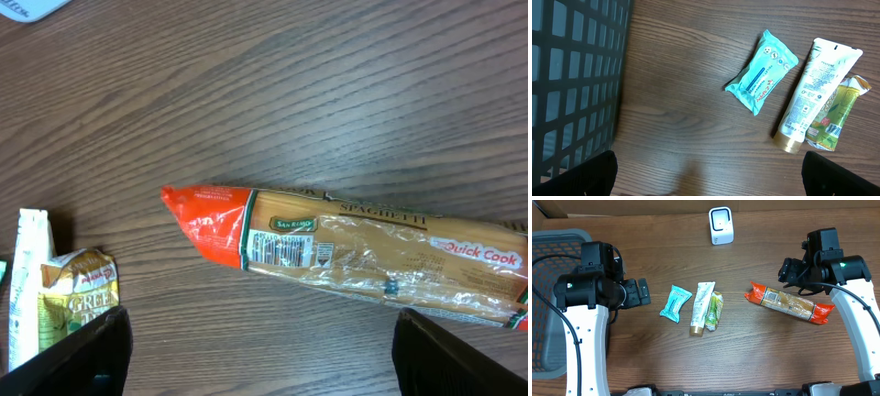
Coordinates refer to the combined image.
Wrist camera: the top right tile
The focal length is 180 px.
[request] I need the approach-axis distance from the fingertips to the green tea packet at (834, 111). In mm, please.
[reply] 190 mm
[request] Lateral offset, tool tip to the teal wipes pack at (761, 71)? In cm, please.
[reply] Right 10 cm
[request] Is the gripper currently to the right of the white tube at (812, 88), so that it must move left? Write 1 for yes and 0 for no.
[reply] 0
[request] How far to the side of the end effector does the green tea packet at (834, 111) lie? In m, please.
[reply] Right 0.22 m
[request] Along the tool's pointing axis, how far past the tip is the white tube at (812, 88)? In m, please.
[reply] 0.21 m
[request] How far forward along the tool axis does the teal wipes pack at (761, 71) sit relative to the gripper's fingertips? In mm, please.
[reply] 224 mm
